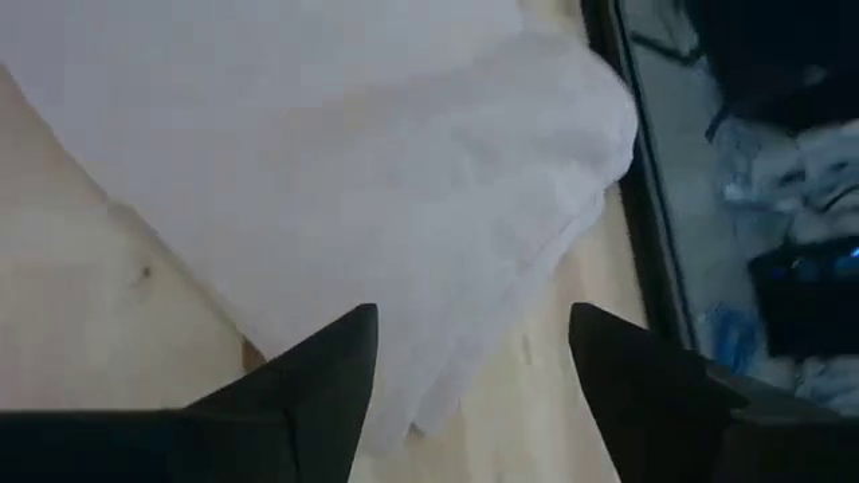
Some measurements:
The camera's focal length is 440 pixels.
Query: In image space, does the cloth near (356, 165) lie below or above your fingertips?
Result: above
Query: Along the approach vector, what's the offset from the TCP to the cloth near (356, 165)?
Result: 9.2 cm
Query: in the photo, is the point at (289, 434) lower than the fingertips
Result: yes
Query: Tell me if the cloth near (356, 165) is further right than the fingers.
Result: no
